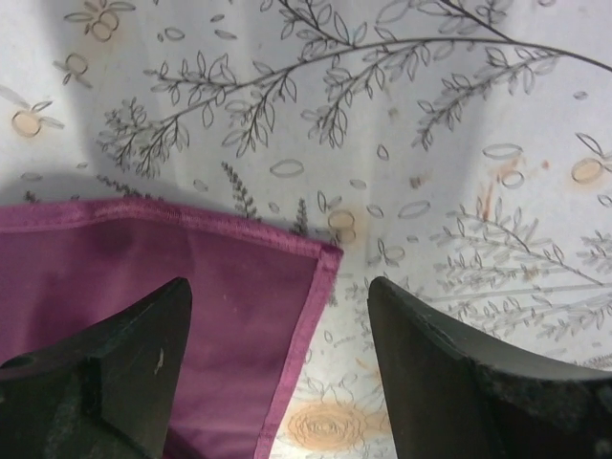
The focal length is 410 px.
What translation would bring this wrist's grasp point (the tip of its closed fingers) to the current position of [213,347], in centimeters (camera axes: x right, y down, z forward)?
(-2.9, 2.9, 2.2)

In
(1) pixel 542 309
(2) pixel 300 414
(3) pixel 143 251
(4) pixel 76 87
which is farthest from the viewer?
(2) pixel 300 414

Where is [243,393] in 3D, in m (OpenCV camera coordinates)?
(-0.029, 0.075, 0.187)

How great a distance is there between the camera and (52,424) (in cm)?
5.8

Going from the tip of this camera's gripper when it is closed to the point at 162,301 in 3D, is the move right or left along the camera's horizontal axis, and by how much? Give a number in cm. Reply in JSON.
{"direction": "left", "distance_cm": 3.1}

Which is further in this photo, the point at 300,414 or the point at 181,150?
the point at 300,414

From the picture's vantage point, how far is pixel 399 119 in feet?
0.410

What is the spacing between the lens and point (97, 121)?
12.4 cm

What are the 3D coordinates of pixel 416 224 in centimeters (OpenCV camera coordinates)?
(3.8, -0.2, 14.5)

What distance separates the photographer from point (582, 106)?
0.406ft

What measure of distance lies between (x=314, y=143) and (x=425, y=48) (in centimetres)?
4.0

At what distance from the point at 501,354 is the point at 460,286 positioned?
0.270ft

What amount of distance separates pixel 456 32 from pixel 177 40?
0.075 meters

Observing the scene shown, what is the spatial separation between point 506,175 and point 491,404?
91 mm

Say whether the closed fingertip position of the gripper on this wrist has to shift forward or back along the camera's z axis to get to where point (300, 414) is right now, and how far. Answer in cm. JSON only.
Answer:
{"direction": "forward", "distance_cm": 5.6}

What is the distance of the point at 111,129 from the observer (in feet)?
0.411

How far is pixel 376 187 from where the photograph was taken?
137 millimetres

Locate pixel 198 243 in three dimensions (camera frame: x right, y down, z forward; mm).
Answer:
(-38, 5, 144)

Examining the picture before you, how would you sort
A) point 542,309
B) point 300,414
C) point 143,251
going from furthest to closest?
point 300,414, point 542,309, point 143,251

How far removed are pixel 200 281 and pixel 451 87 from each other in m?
0.105

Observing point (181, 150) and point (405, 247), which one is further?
point (405, 247)

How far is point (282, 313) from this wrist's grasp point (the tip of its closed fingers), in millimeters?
18

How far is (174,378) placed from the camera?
122 mm

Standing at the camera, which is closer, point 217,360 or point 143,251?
point 143,251

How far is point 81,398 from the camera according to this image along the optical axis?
2.62 inches

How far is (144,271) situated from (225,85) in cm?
7.1

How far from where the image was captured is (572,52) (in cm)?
11.6
